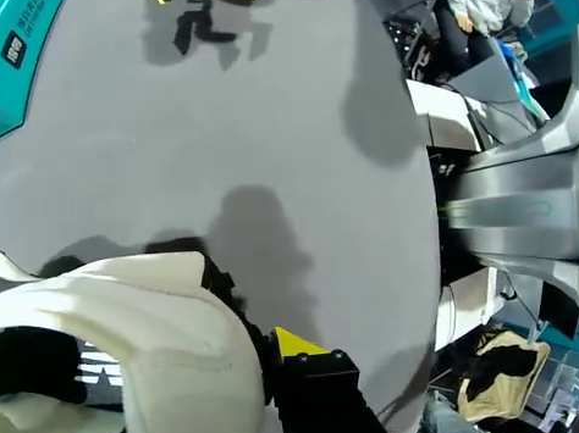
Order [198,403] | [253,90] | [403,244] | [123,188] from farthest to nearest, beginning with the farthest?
[403,244] → [253,90] → [123,188] → [198,403]

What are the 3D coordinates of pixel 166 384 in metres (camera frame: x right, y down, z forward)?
(-0.033, 0.046, 0.054)

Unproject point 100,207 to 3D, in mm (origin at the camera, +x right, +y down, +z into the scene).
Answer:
(-220, -14, 245)

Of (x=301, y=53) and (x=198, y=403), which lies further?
(x=301, y=53)

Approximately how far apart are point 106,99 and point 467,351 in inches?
72.38

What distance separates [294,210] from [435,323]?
0.310m

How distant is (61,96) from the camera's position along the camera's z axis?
0.228 m

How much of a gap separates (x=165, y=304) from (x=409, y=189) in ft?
1.180

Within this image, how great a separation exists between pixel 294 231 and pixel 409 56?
1630mm

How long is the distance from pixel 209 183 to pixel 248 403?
0.251 m

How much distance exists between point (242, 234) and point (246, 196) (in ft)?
0.142

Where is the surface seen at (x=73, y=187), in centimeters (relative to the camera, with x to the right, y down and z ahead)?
(-26.2, -4.3, 23.5)

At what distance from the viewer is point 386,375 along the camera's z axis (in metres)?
0.332

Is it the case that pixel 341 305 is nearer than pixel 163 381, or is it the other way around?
pixel 163 381

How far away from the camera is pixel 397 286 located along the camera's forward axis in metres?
0.339

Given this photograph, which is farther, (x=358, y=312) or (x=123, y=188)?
(x=358, y=312)

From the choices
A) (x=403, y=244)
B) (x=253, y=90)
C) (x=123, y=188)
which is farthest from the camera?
(x=403, y=244)

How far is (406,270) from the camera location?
13.54 inches

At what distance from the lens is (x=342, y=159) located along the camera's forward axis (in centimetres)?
32.4

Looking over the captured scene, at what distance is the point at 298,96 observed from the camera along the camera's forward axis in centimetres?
31.4

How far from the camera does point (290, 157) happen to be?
1.006ft

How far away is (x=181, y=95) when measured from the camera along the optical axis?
276 millimetres

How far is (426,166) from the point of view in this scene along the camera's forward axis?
1.194ft
